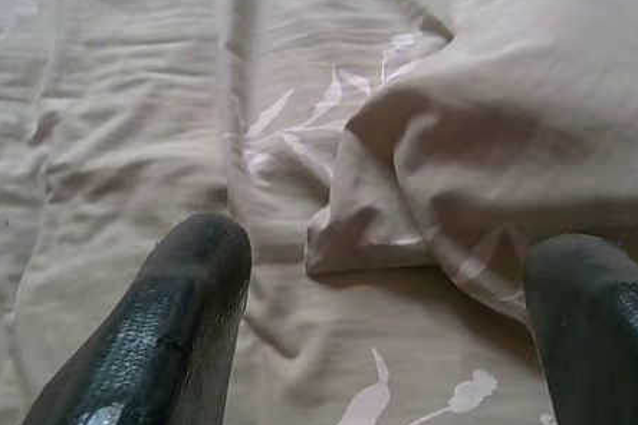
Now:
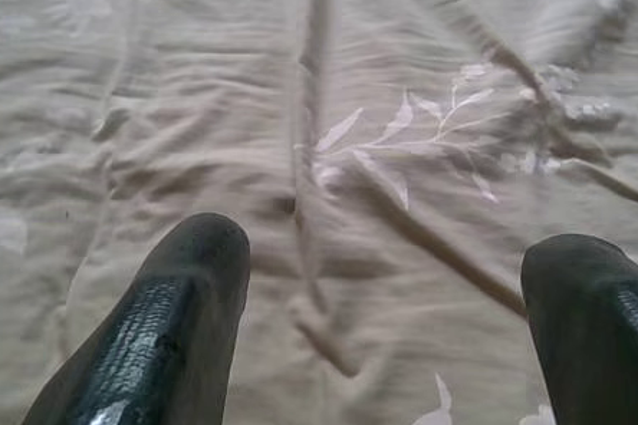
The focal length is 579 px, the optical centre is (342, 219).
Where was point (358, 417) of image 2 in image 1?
[299, 396]
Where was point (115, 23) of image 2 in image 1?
[41, 22]
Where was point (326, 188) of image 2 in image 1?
[259, 175]
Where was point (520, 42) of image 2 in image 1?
[449, 7]
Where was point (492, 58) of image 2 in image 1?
[421, 26]
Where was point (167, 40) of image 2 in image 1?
[94, 36]
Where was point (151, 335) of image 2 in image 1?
on the gripper
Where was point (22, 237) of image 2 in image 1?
out of view
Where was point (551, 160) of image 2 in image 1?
hidden
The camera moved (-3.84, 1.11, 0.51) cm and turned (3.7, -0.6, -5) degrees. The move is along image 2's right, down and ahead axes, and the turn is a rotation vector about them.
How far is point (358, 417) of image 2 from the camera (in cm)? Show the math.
Match in image 1: (299, 396)
Lens distortion: small
Without the rotation = (299, 396) rotated by (-3.7, 0.6, 5) degrees = (287, 433)
Disparity in x = 287 - 358 = -71 px
Pixels from centre = 287 - 342 = -55 px
Depth = (focal length * move right - pixels from centre * move ahead) / disparity = (579 * (-3.84) - (-55) * 0.51) / (-71) = (-2223.36 - (-28.05)) / (-71) = -2195.31 / (-71) = 30.9 cm
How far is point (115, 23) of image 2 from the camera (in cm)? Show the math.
Match in image 1: (41, 22)
Lens distortion: small
Without the rotation = (41, 22) rotated by (-3.7, 0.6, 5) degrees = (71, 39)
Disparity in x = 71 - 115 = -44 px
Pixels from centre = 71 - 342 = -271 px
Depth = (focal length * move right - pixels from centre * move ahead) / disparity = (579 * (-3.84) - (-271) * 0.51) / (-44) = (-2223.36 - (-138.21)) / (-44) = -2085.15 / (-44) = 47.4 cm
